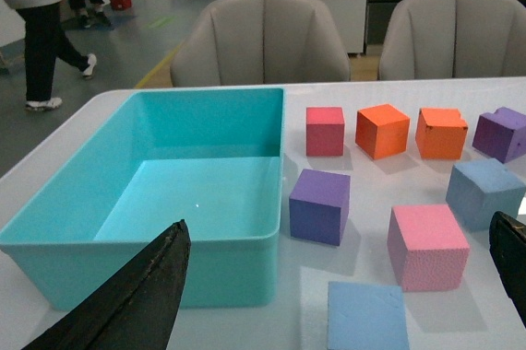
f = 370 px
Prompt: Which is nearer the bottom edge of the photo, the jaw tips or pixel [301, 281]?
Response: pixel [301, 281]

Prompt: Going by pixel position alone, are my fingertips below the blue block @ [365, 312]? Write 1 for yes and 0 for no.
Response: 0

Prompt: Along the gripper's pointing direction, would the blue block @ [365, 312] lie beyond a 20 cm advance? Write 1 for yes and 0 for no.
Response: 0

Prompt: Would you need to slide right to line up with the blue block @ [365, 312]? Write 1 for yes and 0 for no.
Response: 1

